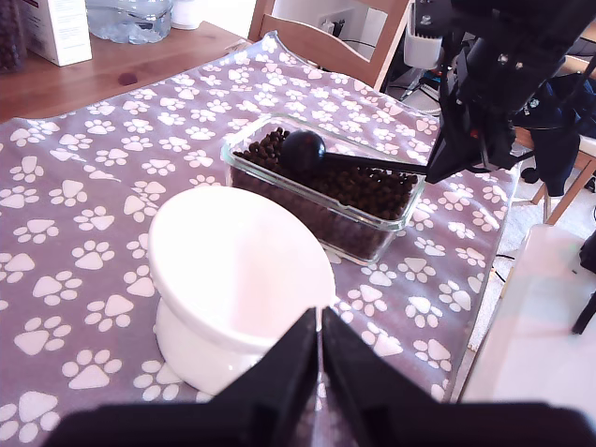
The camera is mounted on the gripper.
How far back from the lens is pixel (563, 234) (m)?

It's 0.498 metres away.

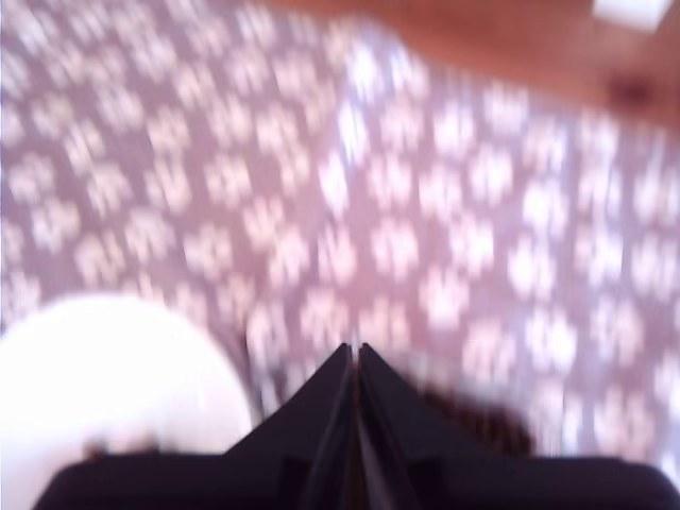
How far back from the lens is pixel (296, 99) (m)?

It's 0.369 metres away.

